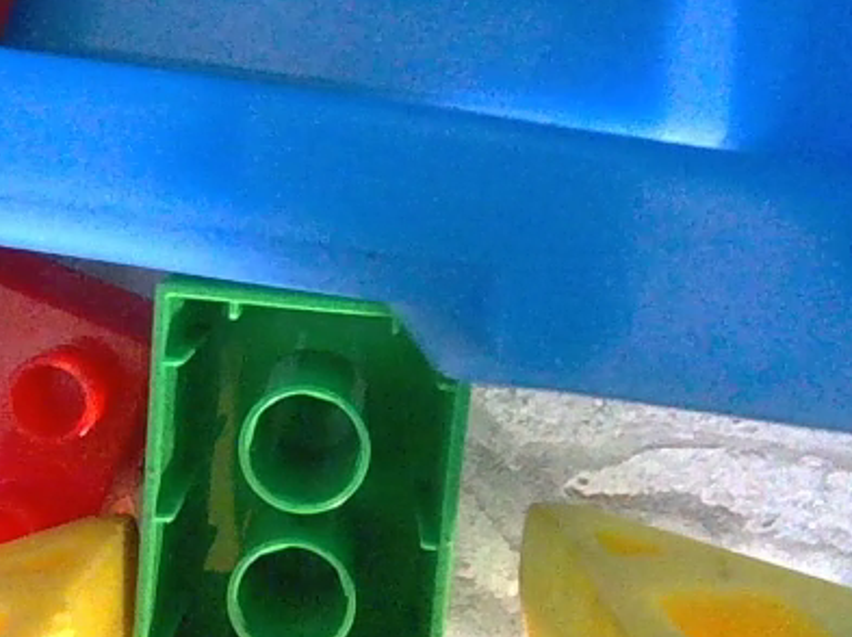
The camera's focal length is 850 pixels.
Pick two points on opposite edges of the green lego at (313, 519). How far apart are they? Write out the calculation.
Physical size ~ 3.0 cm
Edges: (144, 508), (452, 529)
Size in pixels = sqrt((452 - 144)**2 + (529 - 508)**2) = 309 px
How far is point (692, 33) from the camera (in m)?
0.098
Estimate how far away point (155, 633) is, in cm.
8.8
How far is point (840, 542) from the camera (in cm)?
10.5
